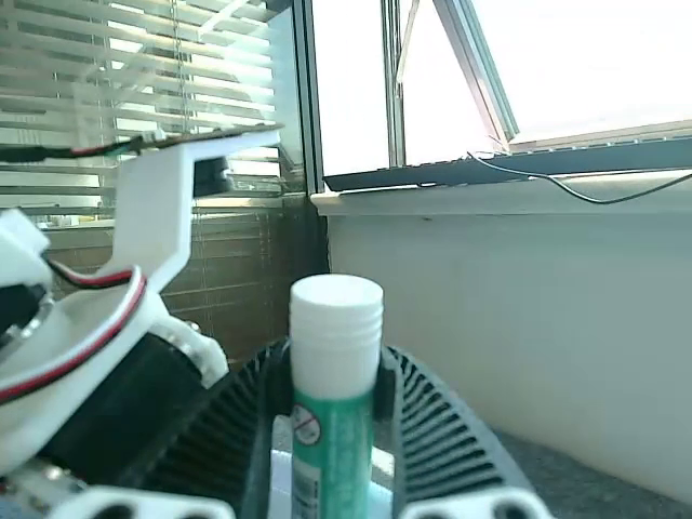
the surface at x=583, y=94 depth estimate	84 centimeters
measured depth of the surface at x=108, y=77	64 centimeters
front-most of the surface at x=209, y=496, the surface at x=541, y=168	the surface at x=209, y=496
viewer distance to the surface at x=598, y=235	43 centimeters
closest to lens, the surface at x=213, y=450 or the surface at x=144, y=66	the surface at x=213, y=450
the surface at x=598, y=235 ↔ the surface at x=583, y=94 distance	51 centimeters
